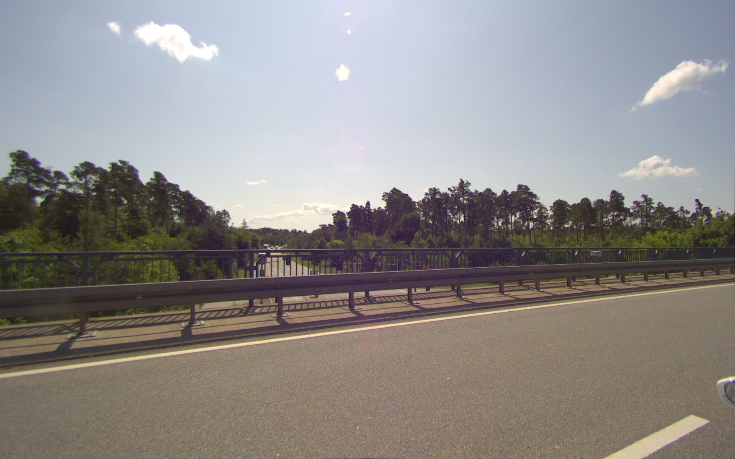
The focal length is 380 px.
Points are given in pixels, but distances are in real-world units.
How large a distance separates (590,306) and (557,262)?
1.91 m

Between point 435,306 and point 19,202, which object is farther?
point 19,202

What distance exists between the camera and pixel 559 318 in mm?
6506

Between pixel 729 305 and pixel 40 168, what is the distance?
90918mm

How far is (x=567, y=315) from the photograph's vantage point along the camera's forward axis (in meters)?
6.85

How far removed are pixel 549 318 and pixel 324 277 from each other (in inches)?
155

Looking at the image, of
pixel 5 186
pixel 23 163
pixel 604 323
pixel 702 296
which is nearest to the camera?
pixel 604 323

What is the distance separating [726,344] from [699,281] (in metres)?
8.79

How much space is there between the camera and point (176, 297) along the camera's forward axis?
17.1 feet

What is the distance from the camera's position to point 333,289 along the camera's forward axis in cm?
642

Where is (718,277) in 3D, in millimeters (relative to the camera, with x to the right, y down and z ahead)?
(12249, 1512, 13249)

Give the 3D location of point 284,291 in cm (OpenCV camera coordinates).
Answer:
(-137, 91, 597)

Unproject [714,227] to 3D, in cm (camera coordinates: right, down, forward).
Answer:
(2483, -31, 2719)

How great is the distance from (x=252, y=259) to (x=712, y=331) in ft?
25.2

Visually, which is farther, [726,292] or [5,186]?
[5,186]

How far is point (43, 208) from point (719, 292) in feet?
340

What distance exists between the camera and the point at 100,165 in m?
70.0

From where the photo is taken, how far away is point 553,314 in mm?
6764

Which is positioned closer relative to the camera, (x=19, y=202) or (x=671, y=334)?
(x=671, y=334)

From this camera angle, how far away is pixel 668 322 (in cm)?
644

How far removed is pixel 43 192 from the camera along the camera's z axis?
68700 mm

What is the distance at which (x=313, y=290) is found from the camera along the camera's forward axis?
6224 mm

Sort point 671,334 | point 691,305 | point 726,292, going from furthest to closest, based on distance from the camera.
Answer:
1. point 726,292
2. point 691,305
3. point 671,334
